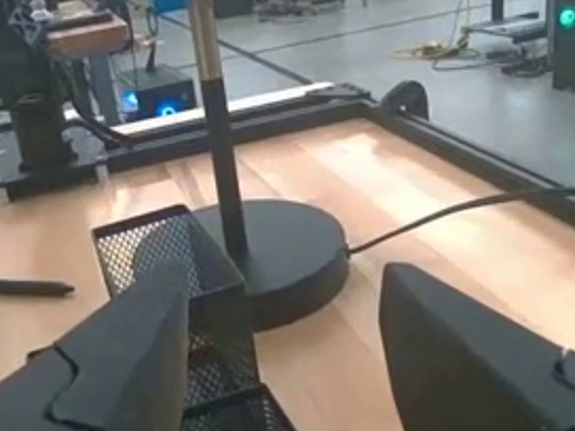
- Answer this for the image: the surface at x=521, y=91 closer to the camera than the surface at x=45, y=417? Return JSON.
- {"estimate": false}
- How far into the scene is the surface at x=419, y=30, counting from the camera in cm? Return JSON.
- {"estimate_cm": 434}
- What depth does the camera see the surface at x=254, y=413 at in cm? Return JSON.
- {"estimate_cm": 30}
